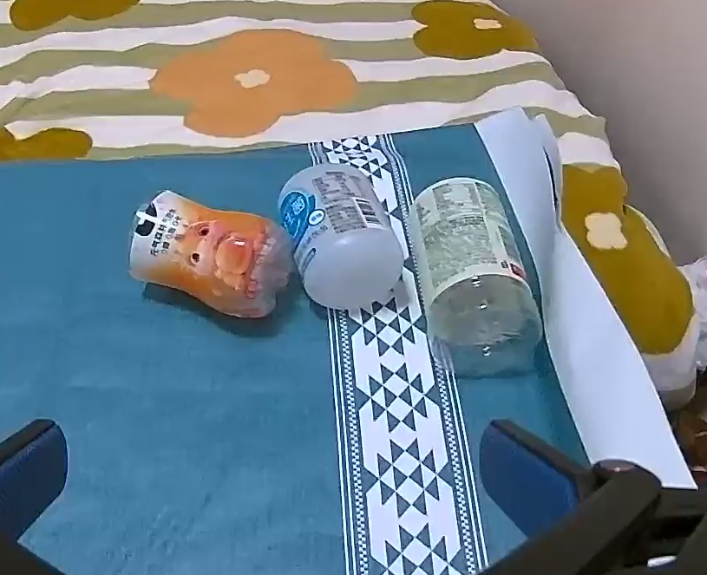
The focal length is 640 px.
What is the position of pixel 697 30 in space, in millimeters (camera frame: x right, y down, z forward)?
(510, -360, 789)

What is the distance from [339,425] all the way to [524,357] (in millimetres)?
114

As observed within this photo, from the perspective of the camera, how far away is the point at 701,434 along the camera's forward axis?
0.83m

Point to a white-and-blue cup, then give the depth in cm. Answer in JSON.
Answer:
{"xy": [341, 235], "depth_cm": 36.2}

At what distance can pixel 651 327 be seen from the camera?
609mm

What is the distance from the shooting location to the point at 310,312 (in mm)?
398

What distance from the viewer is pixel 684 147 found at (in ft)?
2.87

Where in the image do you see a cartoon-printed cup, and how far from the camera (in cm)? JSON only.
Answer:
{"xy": [211, 252], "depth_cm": 35.2}

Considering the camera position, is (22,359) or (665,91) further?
(665,91)

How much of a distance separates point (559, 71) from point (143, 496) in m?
1.17

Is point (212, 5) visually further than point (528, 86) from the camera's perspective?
Yes

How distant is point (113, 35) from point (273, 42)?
0.27 metres

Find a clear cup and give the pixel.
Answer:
[475,278]

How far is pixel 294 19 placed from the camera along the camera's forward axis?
3.358 ft

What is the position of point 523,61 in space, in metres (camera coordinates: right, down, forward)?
(0.269, -0.343, 0.932)

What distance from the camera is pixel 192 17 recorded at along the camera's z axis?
3.292 feet

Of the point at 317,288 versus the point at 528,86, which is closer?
the point at 317,288

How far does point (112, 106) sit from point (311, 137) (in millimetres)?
293

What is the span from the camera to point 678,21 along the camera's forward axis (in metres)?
0.83

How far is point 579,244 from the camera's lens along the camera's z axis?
0.61 m
